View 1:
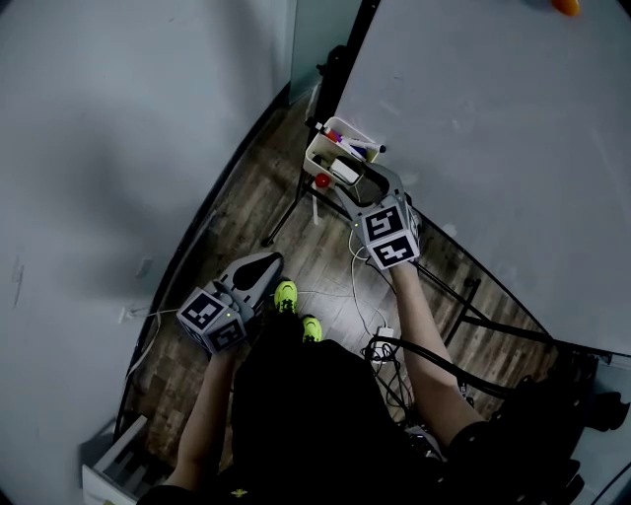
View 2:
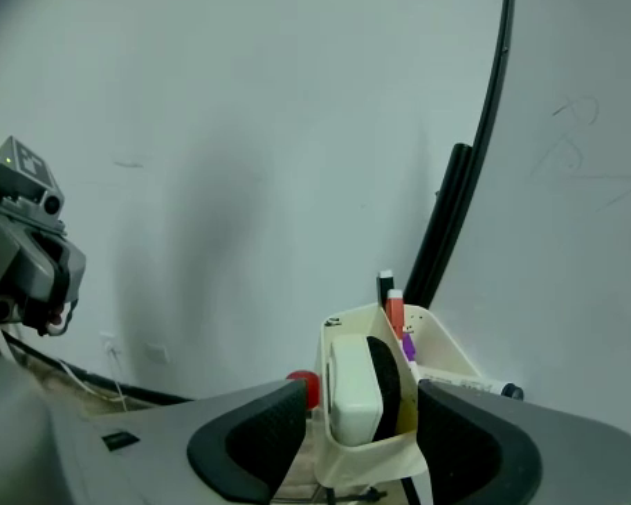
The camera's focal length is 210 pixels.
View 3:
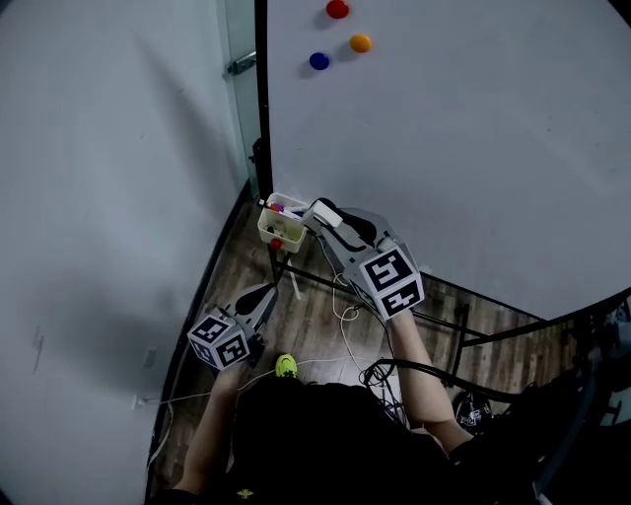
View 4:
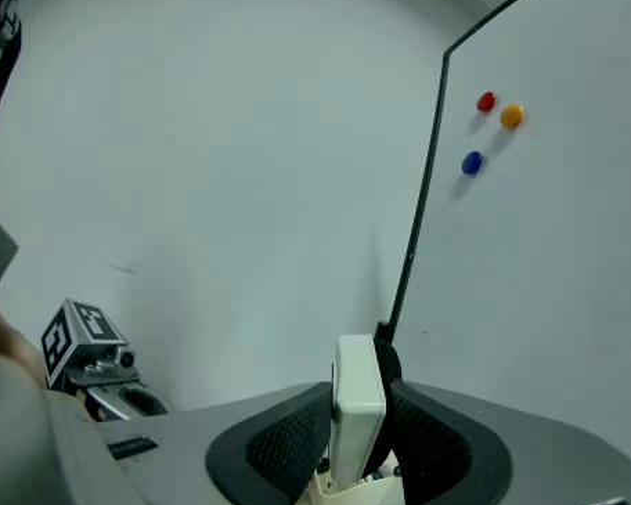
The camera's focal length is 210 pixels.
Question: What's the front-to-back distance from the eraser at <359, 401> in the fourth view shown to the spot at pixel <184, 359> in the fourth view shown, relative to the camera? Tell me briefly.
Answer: It's 22.5 in deeper.

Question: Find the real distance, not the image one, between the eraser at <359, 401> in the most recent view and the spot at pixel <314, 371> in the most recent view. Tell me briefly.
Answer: ~30.5 in

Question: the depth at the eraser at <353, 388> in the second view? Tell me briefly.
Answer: I'd estimate 3.4 in.

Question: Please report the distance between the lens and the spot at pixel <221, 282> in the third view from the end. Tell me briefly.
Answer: Somewhere near 26.3 in.

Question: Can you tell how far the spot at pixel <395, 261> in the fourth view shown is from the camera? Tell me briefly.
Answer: Approximately 31.5 in.

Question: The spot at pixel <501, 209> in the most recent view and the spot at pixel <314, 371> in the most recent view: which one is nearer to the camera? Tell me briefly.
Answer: The spot at pixel <501, 209> in the most recent view is closer.

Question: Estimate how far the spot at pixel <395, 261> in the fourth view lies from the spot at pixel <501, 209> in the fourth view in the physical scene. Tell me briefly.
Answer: Somewhere around 26.6 in.

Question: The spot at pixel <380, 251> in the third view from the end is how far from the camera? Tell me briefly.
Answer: Somewhere near 26.1 in.

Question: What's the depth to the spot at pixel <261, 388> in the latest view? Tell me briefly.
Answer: Somewhere near 27.9 in.

